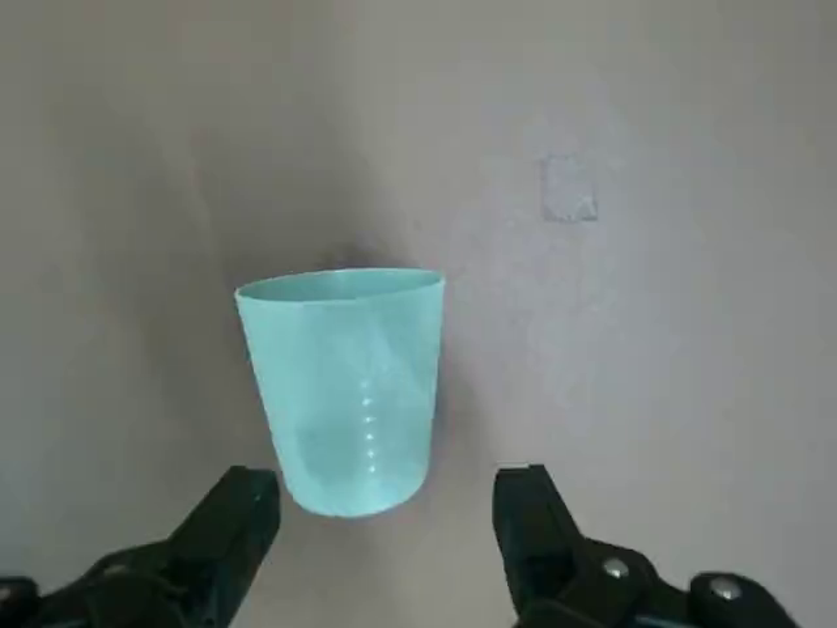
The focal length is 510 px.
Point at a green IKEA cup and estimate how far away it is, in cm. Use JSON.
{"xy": [344, 343], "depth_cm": 15.4}
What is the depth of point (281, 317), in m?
0.15
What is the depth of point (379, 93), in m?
0.21
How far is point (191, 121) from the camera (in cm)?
21.5
